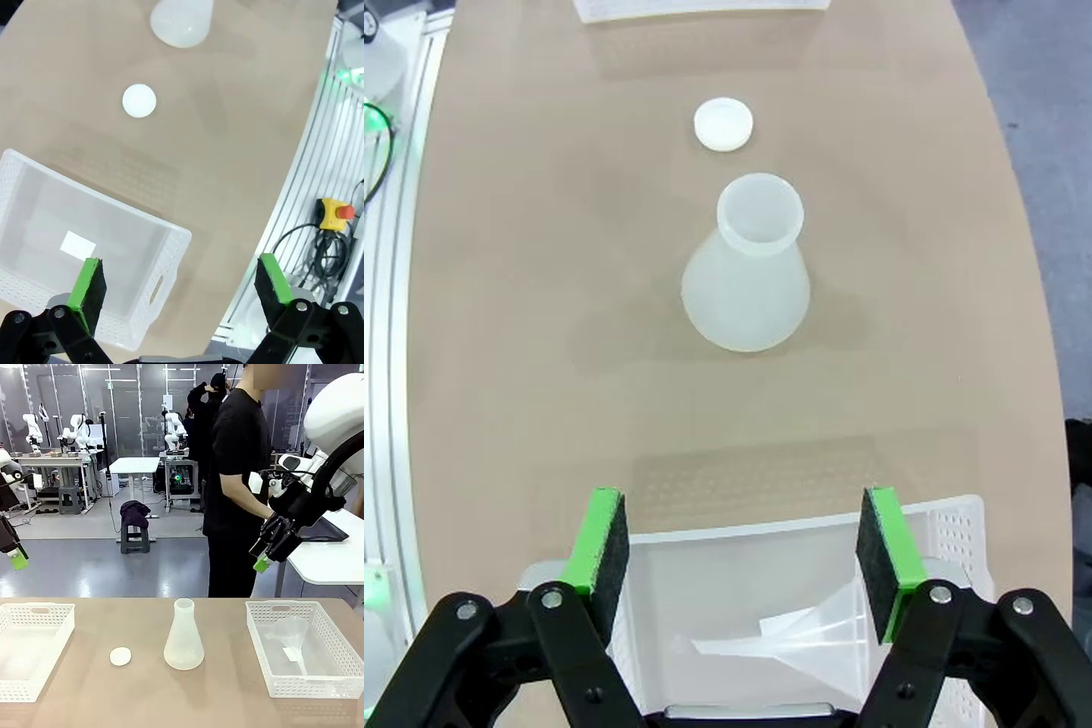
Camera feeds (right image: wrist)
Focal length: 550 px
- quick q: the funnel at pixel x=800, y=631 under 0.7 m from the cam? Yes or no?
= yes
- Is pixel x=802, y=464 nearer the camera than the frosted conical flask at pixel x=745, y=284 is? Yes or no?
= no
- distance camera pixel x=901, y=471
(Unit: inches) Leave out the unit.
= 17.2
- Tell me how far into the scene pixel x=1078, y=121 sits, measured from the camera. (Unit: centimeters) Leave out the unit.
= 155.1
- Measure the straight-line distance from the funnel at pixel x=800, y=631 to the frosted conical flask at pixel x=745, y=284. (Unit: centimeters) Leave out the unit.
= 28.4
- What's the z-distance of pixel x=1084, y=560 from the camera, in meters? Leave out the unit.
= 1.262
